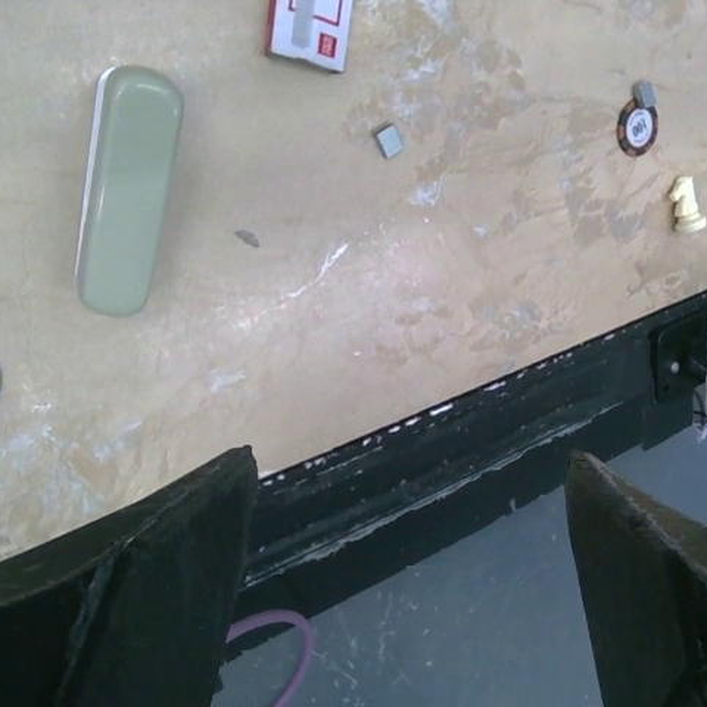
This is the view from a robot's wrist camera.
Q1. Does reaching the staples at pixel [389, 140] mean moving the hand left or right?
A1. Left.

Q2. Depth to the staples at pixel [389, 140], please. Roughly is fine.
A2. 14 inches.

